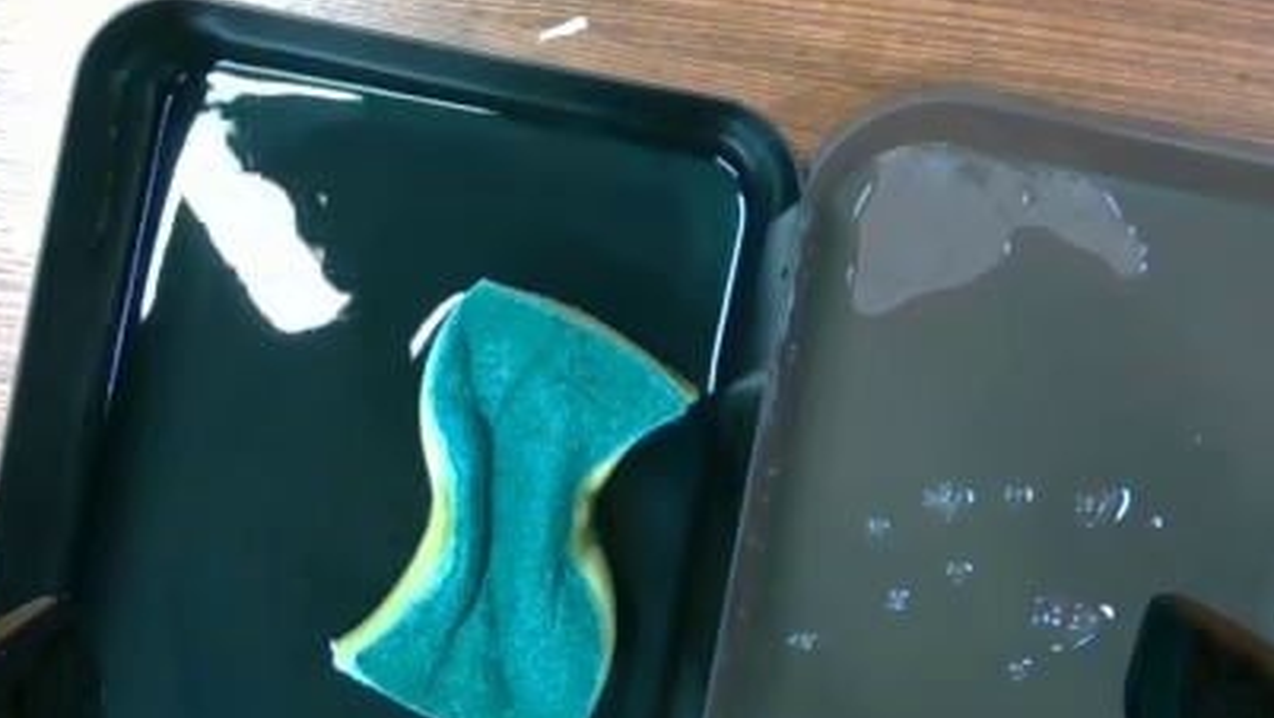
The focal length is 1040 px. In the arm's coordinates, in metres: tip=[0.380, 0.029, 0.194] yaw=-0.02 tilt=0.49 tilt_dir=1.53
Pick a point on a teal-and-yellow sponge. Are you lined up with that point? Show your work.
Teal-and-yellow sponge: at (525, 522)
Spot straight below the gripper: (605, 439)
Offset right in the picture ≈ -0.021 m
Offset up in the picture ≈ -0.022 m
Picture right, in the arm's axes = (cos(yaw), sin(yaw)) = (cos(-0.02), sin(-0.02)) = (1.000, -0.020)
Picture up, in the arm's axes = (-sin(yaw), cos(yaw)) = (0.020, 1.000)
Move = offset right · picture right + offset up · picture up = -0.021 · (1.000, -0.020) + (-0.022) · (0.020, 1.000) = (-0.021, -0.022) m
Goal = tip + move = (0.380, 0.029) + (-0.021, -0.022) = (0.359, 0.007) m
Length of the move = √((-0.021)² + (-0.022)²) = 0.030 m
Lined up (within 0.02 m)? 0.030 ≥ 0.02, so no
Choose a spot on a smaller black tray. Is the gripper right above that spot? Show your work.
Smaller black tray: at (144, 354)
Spot straight below the gripper: (605, 439)
Offset right in the picture ≈ -0.133 m
Offset up in the picture ≈ 0.019 m
Picture right, in the arm's axes = (cos(yaw), sin(yaw)) = (cos(-0.02), sin(-0.02)) = (1.000, -0.020)
Picture up, in the arm's axes = (-sin(yaw), cos(yaw)) = (0.020, 1.000)
Move = offset right · picture right + offset up · picture up = -0.133 · (1.000, -0.020) + 0.019 · (0.020, 1.000) = (-0.133, 0.022) m
Goal = tip + move = (0.380, 0.029) + (-0.133, 0.022) = (0.247, 0.051) m
Length of the move = √((-0.133)² + 0.022²) = 0.135 m
Lined up (within 0.02 m)? 0.135 ≥ 0.02, so no
